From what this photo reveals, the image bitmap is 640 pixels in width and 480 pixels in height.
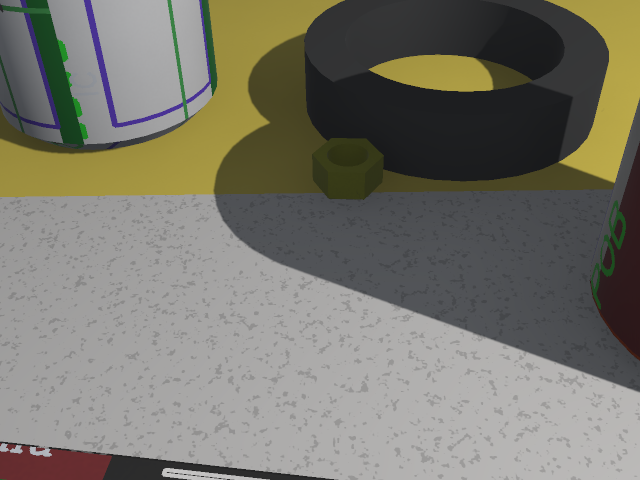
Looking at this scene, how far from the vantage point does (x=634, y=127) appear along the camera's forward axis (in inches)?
6.39

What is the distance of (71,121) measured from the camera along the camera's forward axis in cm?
23.8

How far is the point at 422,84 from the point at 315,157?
0.256 ft

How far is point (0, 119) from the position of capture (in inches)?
10.58

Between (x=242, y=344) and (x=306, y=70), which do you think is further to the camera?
(x=306, y=70)

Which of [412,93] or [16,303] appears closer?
[16,303]

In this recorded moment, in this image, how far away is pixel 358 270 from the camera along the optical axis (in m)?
0.202

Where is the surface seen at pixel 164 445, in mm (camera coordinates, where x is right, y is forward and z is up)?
(-34, 160, -45)

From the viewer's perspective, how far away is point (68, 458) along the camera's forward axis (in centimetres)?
10.4

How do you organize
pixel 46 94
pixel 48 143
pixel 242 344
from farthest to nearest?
pixel 48 143
pixel 46 94
pixel 242 344

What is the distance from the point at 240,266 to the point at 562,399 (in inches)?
3.55

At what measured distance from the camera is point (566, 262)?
203 millimetres

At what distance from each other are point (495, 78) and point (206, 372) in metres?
0.175

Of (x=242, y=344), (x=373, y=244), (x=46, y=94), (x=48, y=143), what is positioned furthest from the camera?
(x=48, y=143)

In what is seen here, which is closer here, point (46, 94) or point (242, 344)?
point (242, 344)

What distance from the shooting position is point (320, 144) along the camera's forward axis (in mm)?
252

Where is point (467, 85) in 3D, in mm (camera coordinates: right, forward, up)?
(57, 283, 59)

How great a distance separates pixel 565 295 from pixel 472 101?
0.221 ft

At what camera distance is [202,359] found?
178mm

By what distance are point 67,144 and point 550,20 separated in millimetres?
177

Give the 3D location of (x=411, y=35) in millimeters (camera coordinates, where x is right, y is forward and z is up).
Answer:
(37, 297, 82)

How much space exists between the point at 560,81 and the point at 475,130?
0.118 ft

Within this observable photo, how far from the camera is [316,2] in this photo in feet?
1.142
